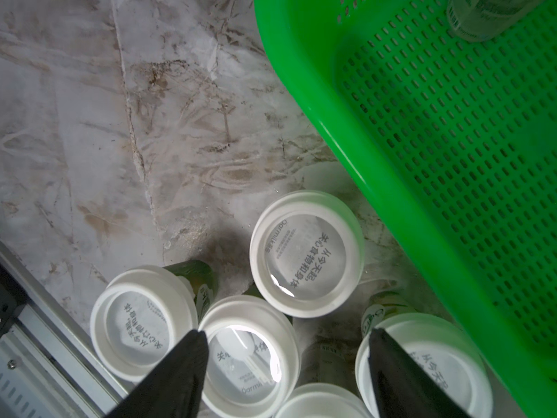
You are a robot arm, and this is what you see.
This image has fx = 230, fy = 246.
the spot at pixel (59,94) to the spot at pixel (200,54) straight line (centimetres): 16
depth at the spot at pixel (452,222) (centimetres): 18
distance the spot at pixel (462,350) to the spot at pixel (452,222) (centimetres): 9
